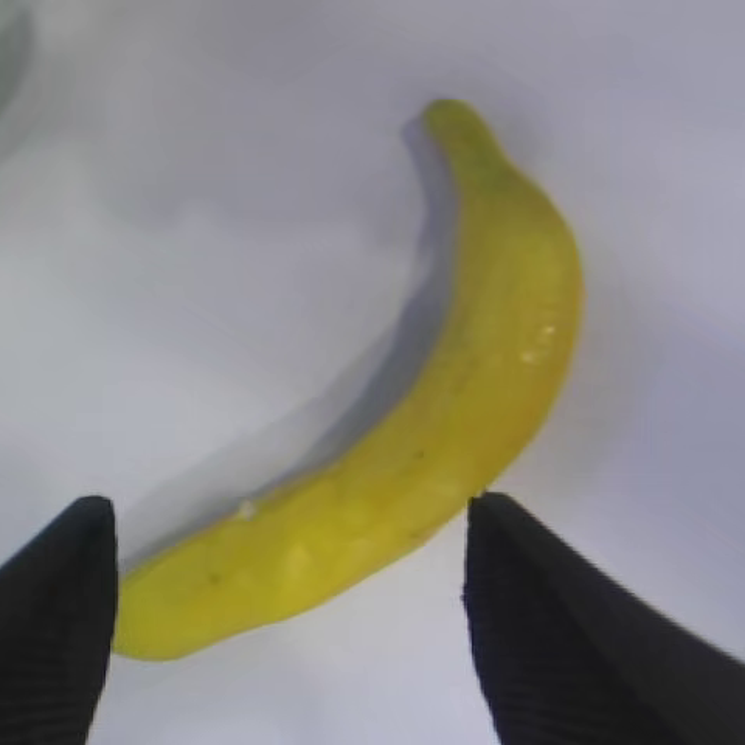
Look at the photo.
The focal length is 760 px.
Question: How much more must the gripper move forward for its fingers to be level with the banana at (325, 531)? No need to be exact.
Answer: Approximately 8 centimetres.

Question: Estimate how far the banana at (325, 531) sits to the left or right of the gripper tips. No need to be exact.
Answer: Probably 1 centimetre to the right.

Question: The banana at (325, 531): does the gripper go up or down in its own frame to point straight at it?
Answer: Go down.

